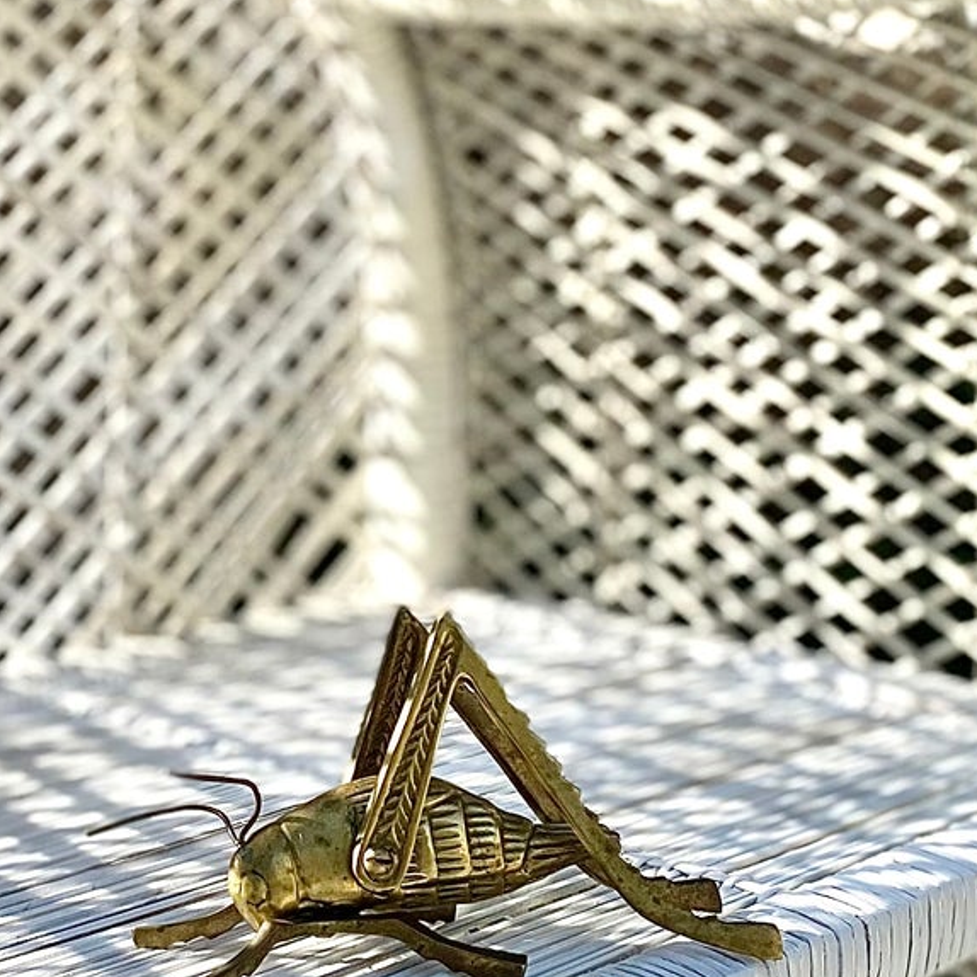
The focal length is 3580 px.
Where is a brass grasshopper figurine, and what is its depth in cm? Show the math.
Position in the image: (428, 836)
Edge pixels: (99, 822), (768, 921)
Apparent size = √((768 − 99)² + (921 − 822)²) = 676 px
True size ≈ 15.3 cm
Depth = focal length × true size ÷ apparent size = 3580 × 15.3 ÷ 676 = 81.0 cm
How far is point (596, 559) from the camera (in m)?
1.142
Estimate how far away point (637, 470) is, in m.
1.118
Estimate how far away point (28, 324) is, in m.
1.068
